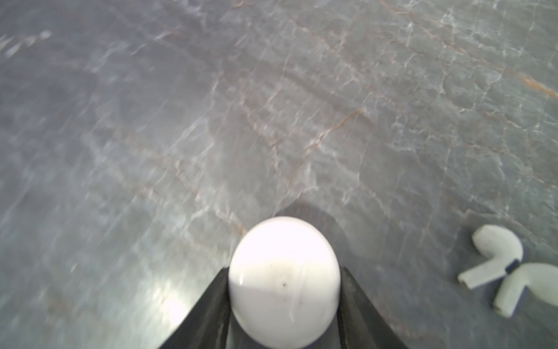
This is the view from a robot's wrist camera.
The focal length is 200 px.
Estimate the distance from the camera to the spot at pixel <381, 240>. Report lengths in centimeters. 10.4 cm
From the camera, how far is the round white charging case at <283, 281>? Report lengths in centimeters. 7.9 cm
Distance from the spot at pixel <139, 133> to the round white charging case at <283, 281>? Report lengths in centimeters. 11.3 cm
I'd like to know which is nearer the camera: the spot at pixel <490, 307> or the spot at pixel <457, 39>. the spot at pixel <490, 307>
Out of the spot at pixel <139, 133> and the spot at pixel <304, 303>, which one is the farther away? the spot at pixel <139, 133>
Is it the case that the spot at pixel <321, 317> is closer to the camera than the spot at pixel <53, 199>? (yes/no) yes
